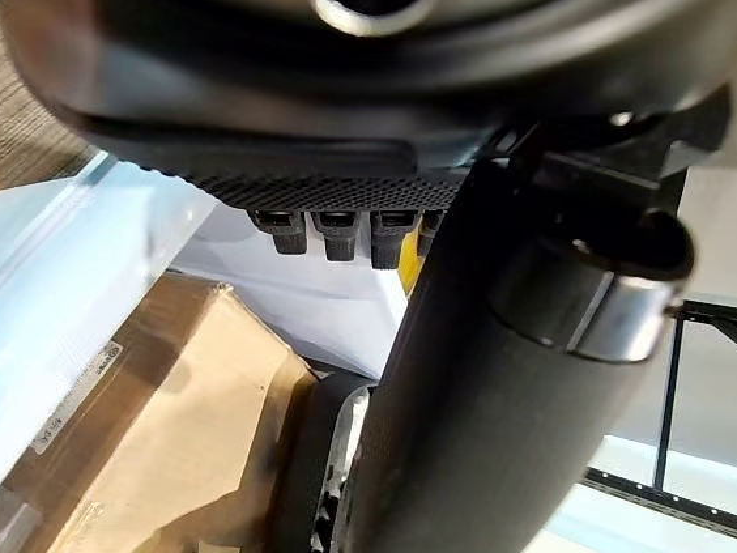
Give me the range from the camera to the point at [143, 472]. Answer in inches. I'd estimate 9.1 inches.
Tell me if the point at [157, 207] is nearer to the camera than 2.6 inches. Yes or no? no
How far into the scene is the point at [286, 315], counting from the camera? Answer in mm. Approximately 307 millimetres.
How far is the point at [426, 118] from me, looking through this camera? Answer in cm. 4.9 centimetres or so.
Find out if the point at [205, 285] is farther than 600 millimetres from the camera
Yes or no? no
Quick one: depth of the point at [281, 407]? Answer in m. It's roughly 0.319 metres from the lens.
